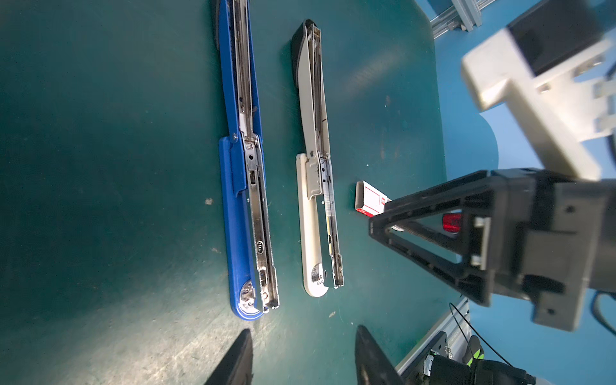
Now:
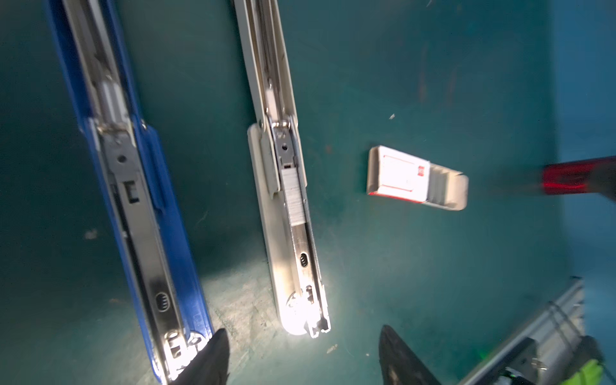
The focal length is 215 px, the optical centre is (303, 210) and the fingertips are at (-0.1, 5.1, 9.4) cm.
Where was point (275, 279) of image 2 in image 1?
[306, 254]
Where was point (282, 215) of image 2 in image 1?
[317, 210]
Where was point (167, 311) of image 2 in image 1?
[262, 254]
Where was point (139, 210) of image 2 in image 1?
[254, 189]
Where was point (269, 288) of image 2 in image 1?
[299, 261]
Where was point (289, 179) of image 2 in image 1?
[325, 188]
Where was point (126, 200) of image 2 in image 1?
[250, 182]
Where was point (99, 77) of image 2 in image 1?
[240, 110]
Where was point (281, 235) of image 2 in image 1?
[312, 224]
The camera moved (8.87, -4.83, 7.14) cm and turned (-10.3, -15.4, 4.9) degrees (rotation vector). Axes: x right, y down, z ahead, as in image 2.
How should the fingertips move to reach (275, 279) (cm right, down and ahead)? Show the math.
Match in image 1: (306, 254)
Lens distortion: small
With the camera's turn undone = (306, 254) rotated by (10.3, 15.4, -4.9) degrees = (367, 213)
Shift in x = 367 - 275 = 92 px
Pixels from centre = 367 - 303 = 64 px
Depth = (focal length · move right - pixels from centre · move ahead) / shift = (215 · 8.87 - 64 · 7.14) / 92 = (1907.05 - 456.96) / 92 = 1450.09 / 92 = 15.8 cm
Right of the camera ≈ -2.1 cm
Down from the camera ≈ 4.7 cm
Offset = (right, down, depth) - fingertips = (-2.1, 4.7, 15.8) - (-0.1, 5.1, 9.4) = (-2.0, -0.4, 6.4) cm
Is that point where the fingertips would close? no
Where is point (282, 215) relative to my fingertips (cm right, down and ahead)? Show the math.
Match in image 1: (317, 210)
Lens distortion: small
With the camera's turn undone = (317, 210) rotated by (10.3, 15.4, -4.9) degrees = (377, 166)
Shift in x = 377 - 282 = 95 px
Pixels from centre = 377 - 303 = 74 px
Depth = (focal length · move right - pixels from centre · move ahead) / shift = (215 · 8.87 - 74 · 7.14) / 95 = (1907.05 - 528.36) / 95 = 1378.69 / 95 = 14.5 cm
Right of the camera = (x - centre x) · depth / focal length = (282 - 303) · 14.5 / 215 = -1.4 cm
Down from the camera = (y - centre y) · depth / focal length = (215 - 210) · 14.5 / 215 = 0.3 cm
Offset = (right, down, depth) - fingertips = (-1.4, 0.3, 14.5) - (-0.1, 5.1, 9.4) = (-1.3, -4.8, 5.1) cm
Is that point where the fingertips would close? no
